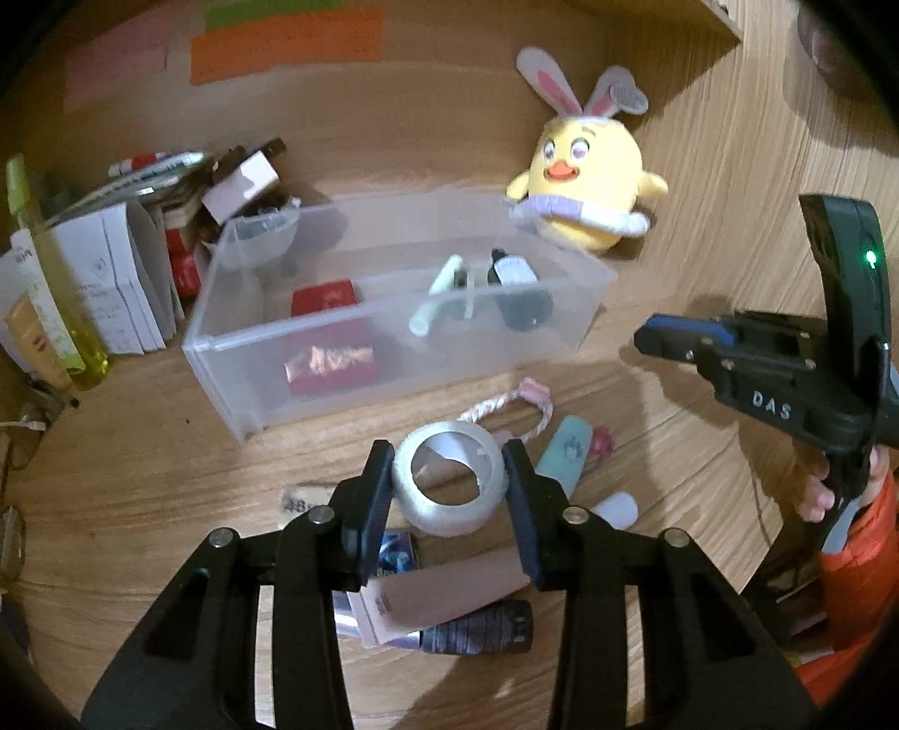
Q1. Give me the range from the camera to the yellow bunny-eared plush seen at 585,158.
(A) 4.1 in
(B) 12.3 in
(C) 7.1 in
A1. B

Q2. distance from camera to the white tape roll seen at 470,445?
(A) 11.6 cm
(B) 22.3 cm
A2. A

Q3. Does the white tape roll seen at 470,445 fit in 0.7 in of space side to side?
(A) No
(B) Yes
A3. A

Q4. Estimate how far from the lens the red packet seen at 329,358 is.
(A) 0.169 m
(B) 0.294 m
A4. A

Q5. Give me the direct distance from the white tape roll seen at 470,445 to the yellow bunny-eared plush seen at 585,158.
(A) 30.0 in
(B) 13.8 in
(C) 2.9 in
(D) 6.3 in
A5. B

